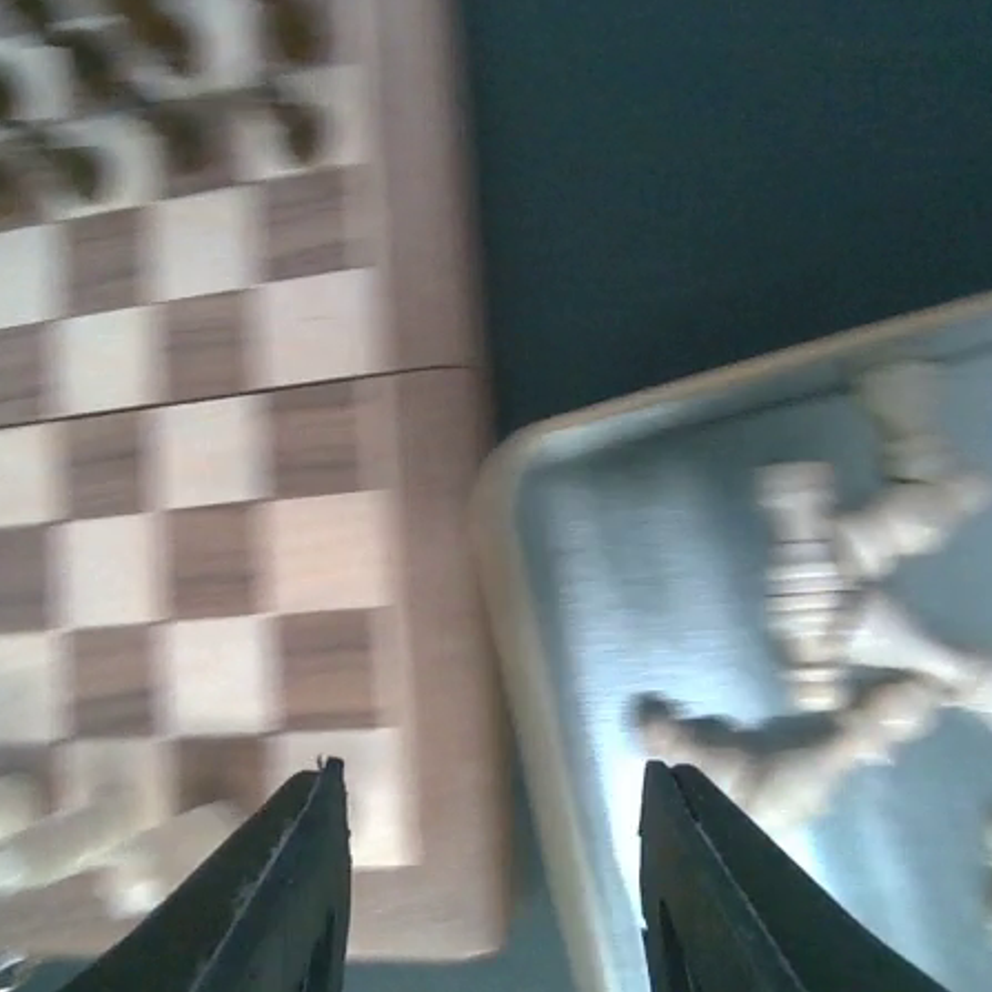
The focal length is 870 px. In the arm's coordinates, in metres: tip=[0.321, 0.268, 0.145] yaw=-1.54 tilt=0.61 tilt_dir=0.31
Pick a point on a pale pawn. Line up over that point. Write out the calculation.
Pale pawn: at (910, 520)
Where the gripper would land: (571, 732)
Error right in the image ~ 0.075 m
Error up in the image ~ 0.045 m
Image right, in the arm's axes = (cos(yaw), sin(yaw)) = (cos(-1.54), sin(-1.54)) = (0.031, -1.000)
Image up, in the arm's axes = (-sin(yaw), cos(yaw)) = (1.000, 0.031)
Move = error right * image right + error up * image up = 0.075 * (0.031, -1.000) + 0.045 * (1.000, 0.031) = (0.047, -0.074) m
Target = tip + move = (0.321, 0.268) + (0.047, -0.074) = (0.368, 0.194) m
Distance to move = sqrt(0.047**2 + (-0.074)**2) = 0.088 m
Already lined up (within 0.02 m)? 0.088 >= 0.02, so no
